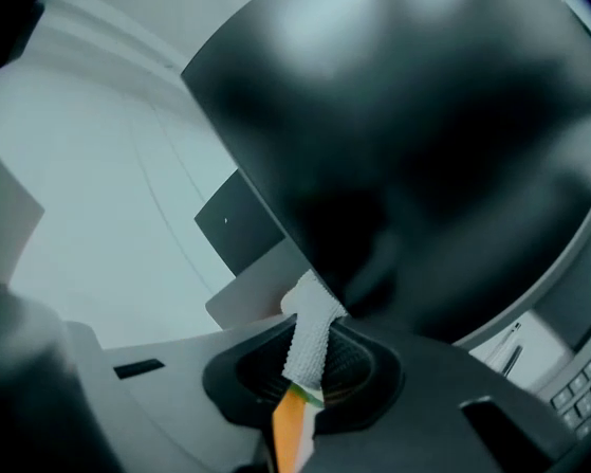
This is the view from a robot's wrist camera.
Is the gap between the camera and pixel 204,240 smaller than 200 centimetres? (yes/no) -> yes
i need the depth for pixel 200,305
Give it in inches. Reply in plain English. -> Pixel 200,305 has a depth from the camera of 21.6 inches.
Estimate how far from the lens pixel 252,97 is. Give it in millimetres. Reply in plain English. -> In camera coordinates, pixel 252,97 has a depth of 74 millimetres.
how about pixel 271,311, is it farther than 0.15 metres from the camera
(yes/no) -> yes
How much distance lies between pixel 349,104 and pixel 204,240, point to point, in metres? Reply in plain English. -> Pixel 349,104 and pixel 204,240 sit about 0.861 metres from each other.
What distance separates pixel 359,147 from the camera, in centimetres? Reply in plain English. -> Seen from the camera, pixel 359,147 lies at a depth of 6.3 centimetres.
